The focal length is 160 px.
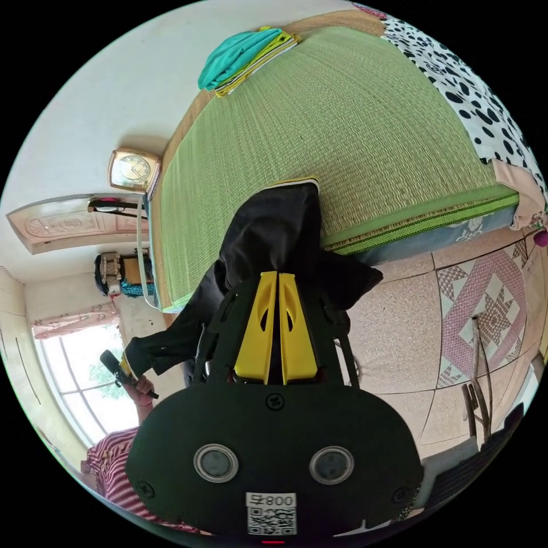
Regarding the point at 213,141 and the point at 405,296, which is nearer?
the point at 213,141

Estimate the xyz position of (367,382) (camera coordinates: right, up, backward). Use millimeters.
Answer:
(470, -533, -635)

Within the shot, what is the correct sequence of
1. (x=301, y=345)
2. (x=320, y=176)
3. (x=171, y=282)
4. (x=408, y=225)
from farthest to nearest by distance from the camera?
(x=171, y=282) > (x=320, y=176) > (x=408, y=225) > (x=301, y=345)

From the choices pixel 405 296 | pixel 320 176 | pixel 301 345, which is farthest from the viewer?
pixel 405 296

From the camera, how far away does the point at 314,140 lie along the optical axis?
0.18 metres

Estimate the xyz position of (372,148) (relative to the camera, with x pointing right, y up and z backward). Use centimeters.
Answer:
(11.6, 15.5, -13.2)

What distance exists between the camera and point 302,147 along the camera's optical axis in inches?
7.51

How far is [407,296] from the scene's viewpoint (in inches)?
19.80

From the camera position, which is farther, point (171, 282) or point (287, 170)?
point (171, 282)

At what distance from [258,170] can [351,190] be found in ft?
0.57

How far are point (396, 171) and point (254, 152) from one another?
0.25m

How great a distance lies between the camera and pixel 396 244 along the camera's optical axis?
142 millimetres

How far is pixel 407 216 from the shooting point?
12.3 centimetres

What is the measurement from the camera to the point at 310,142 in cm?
18.0

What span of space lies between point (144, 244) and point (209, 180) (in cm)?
207.6

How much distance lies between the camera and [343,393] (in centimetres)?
4.6

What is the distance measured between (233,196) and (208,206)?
0.10 meters

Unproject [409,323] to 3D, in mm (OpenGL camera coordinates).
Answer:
(547, -182, -501)

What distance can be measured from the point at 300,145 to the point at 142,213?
1.46m

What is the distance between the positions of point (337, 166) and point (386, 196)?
0.07 m

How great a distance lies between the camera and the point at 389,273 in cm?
54.4

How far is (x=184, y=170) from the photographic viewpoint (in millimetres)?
456
